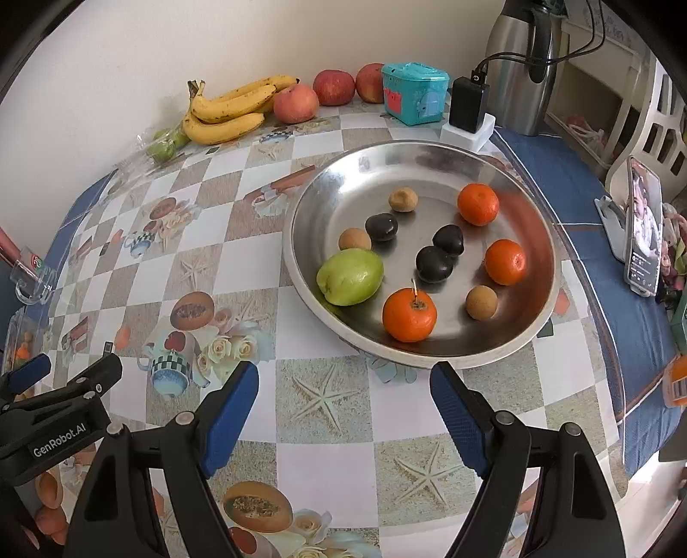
### Depth of point x=391, y=119 from the viewer? [inches] Return JSON.
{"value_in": 12.8}

### What's the distance to point x=165, y=205 from the camera position? [inches] Return JSON.
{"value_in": 11.9}

### Judging from the image, how far is point x=165, y=205 from point x=533, y=310? [inches] Return JSON.
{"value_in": 17.4}

### What's the camera's distance to point x=533, y=310? [inches] Return JSON.
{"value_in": 6.0}

